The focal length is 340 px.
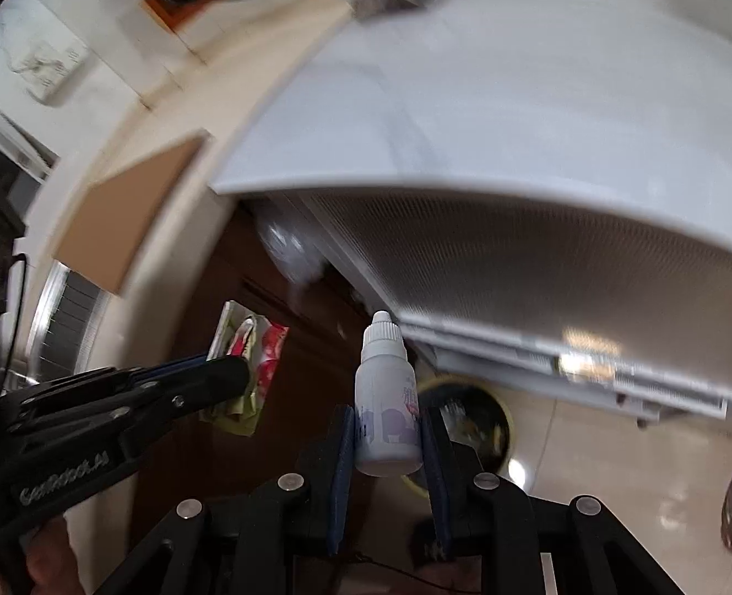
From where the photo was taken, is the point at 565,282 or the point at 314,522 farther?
the point at 565,282

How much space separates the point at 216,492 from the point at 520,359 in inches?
16.30

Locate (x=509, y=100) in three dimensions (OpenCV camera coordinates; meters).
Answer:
(0.080, -0.117, 0.162)

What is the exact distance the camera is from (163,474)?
0.837ft

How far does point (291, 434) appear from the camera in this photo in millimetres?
443

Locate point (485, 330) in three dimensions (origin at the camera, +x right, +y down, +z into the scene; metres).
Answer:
(0.153, 0.041, 0.419)

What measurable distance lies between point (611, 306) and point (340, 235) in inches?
10.84

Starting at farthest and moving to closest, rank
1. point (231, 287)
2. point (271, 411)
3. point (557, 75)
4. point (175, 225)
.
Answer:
point (271, 411)
point (231, 287)
point (175, 225)
point (557, 75)

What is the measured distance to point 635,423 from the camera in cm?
59.4

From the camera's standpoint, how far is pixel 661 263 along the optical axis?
18.4 cm

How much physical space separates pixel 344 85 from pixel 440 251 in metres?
0.170

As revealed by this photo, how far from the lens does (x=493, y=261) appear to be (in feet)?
0.957

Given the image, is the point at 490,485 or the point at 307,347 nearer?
the point at 490,485

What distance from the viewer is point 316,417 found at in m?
0.493

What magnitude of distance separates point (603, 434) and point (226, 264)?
0.838 meters

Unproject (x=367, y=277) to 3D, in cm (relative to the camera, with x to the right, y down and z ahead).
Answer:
(0.1, -2.3, 40.4)

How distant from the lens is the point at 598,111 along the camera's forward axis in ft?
0.452

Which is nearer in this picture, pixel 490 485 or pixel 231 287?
pixel 490 485

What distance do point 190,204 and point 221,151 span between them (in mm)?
53

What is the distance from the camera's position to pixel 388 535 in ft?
2.283

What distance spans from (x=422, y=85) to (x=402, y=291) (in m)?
0.269

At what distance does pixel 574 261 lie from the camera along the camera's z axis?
0.784 feet

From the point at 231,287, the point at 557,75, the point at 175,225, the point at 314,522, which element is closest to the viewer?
the point at 314,522
